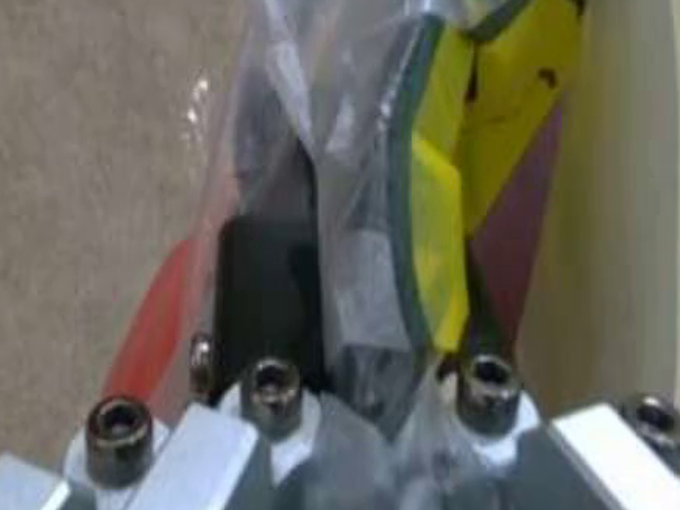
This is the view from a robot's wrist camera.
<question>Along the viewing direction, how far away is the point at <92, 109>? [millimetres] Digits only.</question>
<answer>558</answer>
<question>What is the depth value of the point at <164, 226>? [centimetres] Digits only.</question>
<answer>54.6</answer>
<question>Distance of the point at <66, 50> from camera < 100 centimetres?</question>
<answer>yes</answer>
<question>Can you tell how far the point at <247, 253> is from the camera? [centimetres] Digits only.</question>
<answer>11.9</answer>
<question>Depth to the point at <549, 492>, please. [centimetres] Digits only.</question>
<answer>9.2</answer>
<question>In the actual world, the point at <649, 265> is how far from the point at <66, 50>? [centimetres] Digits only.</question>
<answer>51.9</answer>
